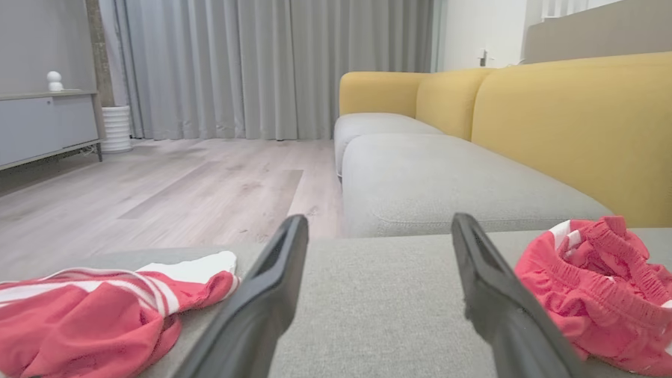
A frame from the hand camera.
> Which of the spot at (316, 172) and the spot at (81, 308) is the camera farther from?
spot at (316, 172)
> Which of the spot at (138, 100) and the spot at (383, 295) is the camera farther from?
spot at (138, 100)
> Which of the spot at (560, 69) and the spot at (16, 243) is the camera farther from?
spot at (16, 243)
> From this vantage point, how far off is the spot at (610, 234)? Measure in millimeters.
297
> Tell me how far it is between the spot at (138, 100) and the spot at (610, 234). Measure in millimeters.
4116
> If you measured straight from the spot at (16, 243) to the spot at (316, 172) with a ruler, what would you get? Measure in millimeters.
1509
